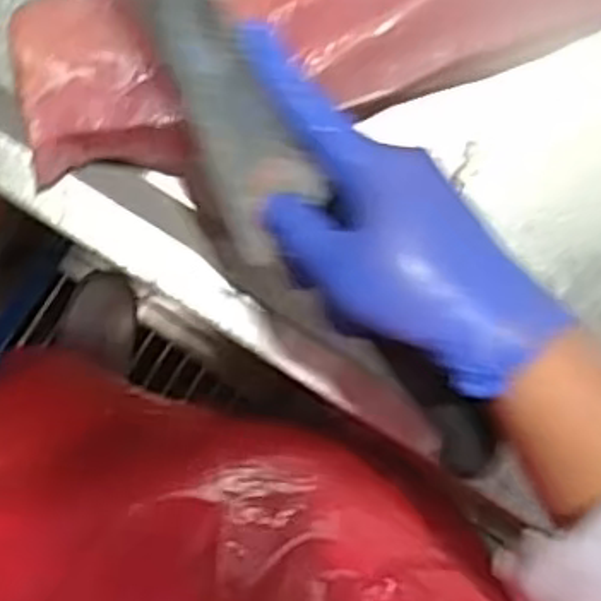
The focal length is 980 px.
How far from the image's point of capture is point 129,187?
52.8 cm

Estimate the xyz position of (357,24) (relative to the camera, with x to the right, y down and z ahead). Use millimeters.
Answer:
(27, -135, 478)

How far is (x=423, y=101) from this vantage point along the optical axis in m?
0.558

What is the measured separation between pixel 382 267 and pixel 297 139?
0.217 ft

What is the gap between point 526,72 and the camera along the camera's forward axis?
22.19 inches

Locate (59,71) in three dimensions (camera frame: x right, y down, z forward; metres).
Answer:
(-0.120, -0.114, 0.474)

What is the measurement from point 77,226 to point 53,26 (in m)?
0.107

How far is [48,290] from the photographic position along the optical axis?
1334 mm

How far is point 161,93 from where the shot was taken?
47.9cm

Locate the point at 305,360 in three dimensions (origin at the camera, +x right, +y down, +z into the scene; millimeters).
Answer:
(2, 33, 543)

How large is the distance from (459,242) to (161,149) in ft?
0.684

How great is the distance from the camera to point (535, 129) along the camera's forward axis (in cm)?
56.1

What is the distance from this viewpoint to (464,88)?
561 mm

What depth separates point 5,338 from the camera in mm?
1319

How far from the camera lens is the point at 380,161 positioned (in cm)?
40.0
